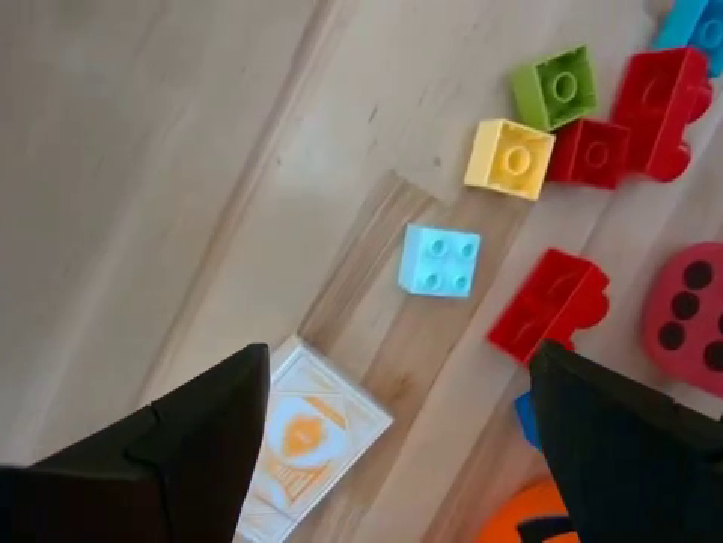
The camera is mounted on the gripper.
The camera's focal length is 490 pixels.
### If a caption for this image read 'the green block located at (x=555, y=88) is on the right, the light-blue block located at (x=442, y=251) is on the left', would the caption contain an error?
no

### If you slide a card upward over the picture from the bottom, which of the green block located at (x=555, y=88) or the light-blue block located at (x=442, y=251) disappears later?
the green block

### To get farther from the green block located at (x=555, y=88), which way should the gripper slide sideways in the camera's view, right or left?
left

